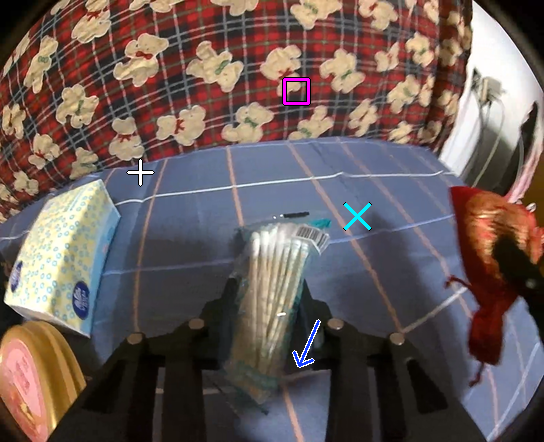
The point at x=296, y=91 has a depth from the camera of 0.251 m.
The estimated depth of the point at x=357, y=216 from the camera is 0.193 m.
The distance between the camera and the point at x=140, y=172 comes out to 0.243 m.
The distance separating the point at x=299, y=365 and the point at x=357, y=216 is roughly 0.149 m.
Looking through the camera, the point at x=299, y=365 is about 0.105 m away.
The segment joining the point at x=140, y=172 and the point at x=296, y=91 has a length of 0.252 m.
